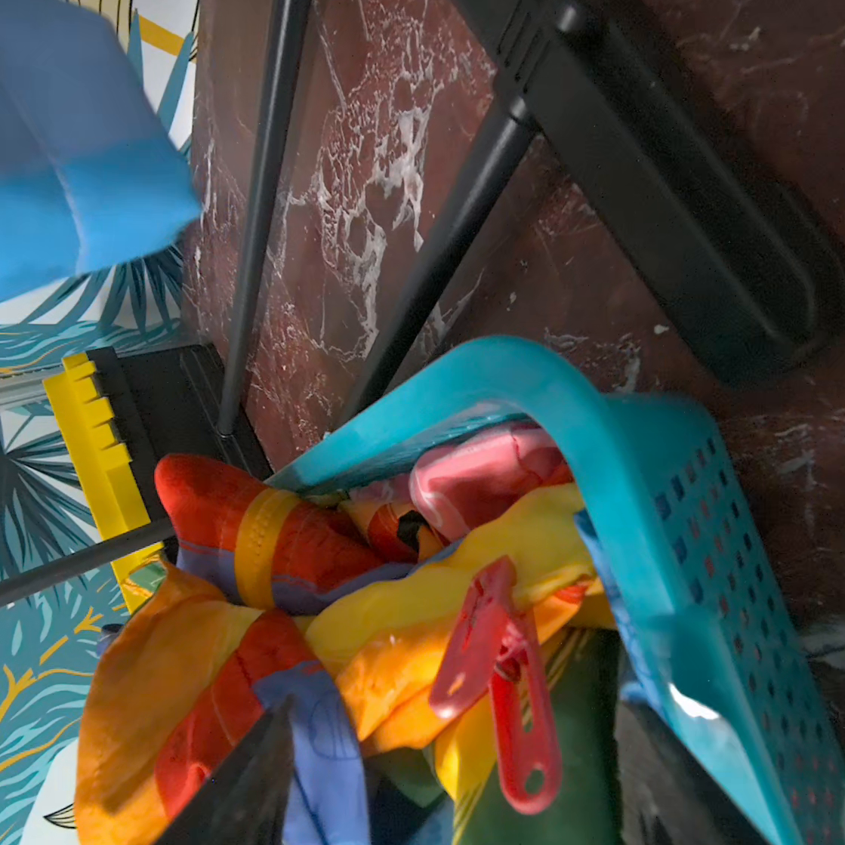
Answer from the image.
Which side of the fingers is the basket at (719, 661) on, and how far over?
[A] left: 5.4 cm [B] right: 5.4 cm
B
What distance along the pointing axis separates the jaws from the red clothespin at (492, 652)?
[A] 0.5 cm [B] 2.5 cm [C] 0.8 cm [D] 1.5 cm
B
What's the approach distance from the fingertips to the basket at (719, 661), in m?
0.012 m.
